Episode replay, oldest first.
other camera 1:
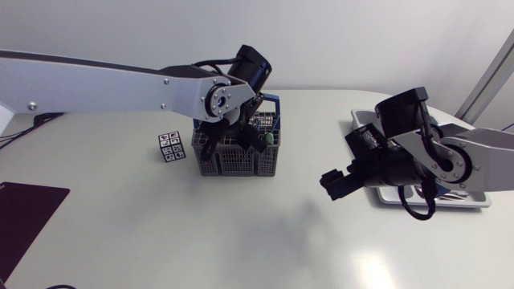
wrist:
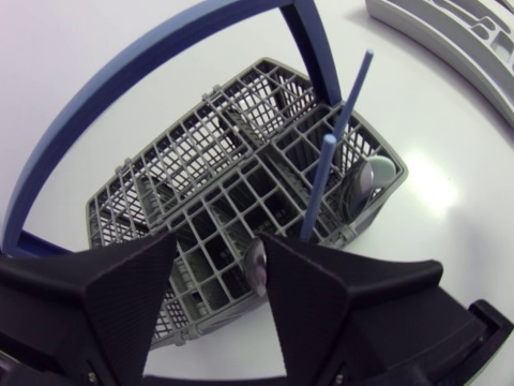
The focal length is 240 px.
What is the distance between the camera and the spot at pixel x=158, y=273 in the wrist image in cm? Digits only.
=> 8.1
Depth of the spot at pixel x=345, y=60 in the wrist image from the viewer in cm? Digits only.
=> 30.5
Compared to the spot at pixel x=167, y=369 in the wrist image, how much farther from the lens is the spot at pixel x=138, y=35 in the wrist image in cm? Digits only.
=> 16.5
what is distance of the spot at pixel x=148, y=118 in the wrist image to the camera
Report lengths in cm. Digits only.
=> 39.2
